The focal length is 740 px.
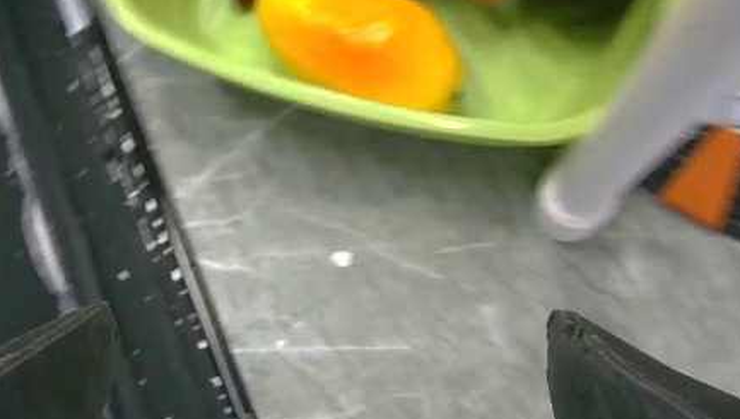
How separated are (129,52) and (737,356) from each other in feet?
1.208

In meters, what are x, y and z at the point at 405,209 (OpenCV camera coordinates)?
(0.019, 0.000, 0.397)

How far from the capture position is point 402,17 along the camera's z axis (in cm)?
36.5

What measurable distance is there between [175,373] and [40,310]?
0.084 meters

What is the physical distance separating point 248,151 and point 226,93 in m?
0.038

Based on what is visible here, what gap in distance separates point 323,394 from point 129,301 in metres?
0.117

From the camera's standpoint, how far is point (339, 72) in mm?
368

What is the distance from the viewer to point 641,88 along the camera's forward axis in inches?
8.49

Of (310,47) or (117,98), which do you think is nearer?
(310,47)

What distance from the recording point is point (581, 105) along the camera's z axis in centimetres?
39.7

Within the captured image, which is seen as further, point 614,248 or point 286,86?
point 614,248

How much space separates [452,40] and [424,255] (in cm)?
12.1

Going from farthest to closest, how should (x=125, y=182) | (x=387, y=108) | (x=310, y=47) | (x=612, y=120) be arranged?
(x=125, y=182)
(x=310, y=47)
(x=387, y=108)
(x=612, y=120)

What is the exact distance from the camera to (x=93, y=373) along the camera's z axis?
13.9 centimetres

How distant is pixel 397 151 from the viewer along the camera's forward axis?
0.405 metres

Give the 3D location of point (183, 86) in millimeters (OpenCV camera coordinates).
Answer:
(-107, -70, 425)

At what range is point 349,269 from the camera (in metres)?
0.392

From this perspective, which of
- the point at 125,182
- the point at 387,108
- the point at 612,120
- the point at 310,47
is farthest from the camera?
the point at 125,182

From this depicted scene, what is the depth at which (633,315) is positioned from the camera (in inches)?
14.77

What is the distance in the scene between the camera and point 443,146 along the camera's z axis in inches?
15.90

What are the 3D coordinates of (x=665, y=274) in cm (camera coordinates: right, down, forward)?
(15.0, 3.3, 37.8)

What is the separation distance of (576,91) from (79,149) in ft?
0.913

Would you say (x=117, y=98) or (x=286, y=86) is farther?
(x=117, y=98)
